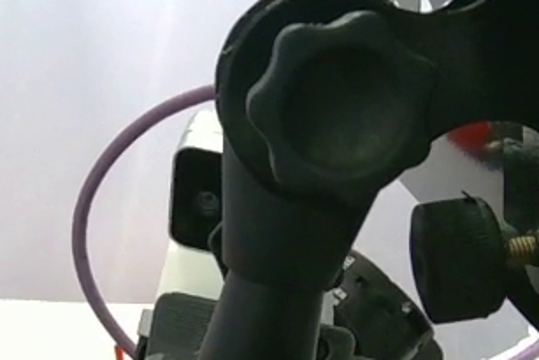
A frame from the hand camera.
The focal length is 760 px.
<question>Ignore everything else; how wide is the round knob at pixel (339,92)? Answer in a sentence.</question>
<answer>My estimate is 2.8 cm.</answer>
<question>Estimate the small black knob at pixel (459,259)'s real width, not how big it looks in the image. Tell me briefly.</question>
<answer>Something like 1.8 cm.</answer>
<question>closer one? the round knob at pixel (339,92) / the small black knob at pixel (459,259)
Tell me briefly.</question>
<answer>Going with the round knob.</answer>
